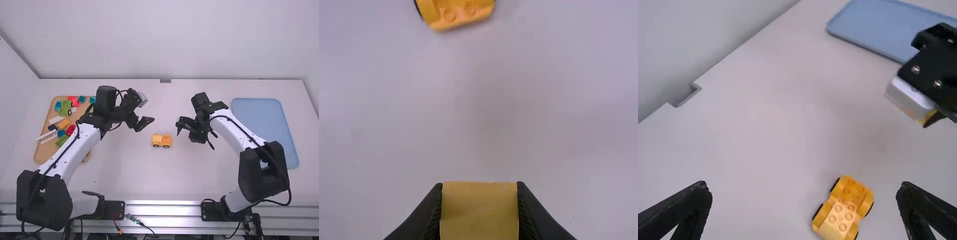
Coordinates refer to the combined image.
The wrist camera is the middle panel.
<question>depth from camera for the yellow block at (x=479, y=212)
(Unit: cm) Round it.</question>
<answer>8</answer>
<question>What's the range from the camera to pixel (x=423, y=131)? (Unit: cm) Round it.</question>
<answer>19</answer>
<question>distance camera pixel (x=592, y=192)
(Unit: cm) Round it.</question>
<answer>21</answer>
